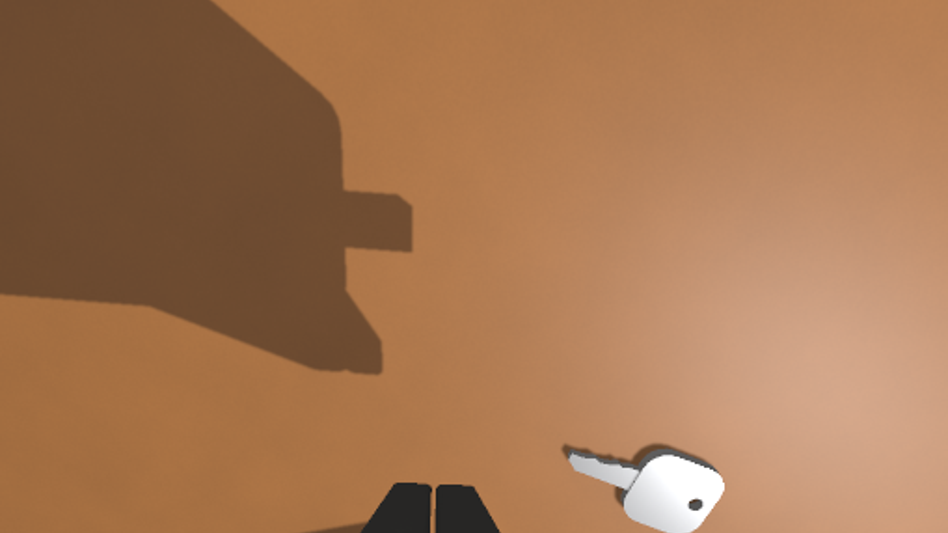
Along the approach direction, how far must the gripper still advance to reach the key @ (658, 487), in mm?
about 30mm
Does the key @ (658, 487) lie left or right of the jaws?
right
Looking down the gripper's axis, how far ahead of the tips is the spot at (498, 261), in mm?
about 36mm
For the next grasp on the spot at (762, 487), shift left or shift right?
right
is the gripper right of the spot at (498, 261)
no
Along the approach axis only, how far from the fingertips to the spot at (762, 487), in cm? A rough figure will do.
about 3cm
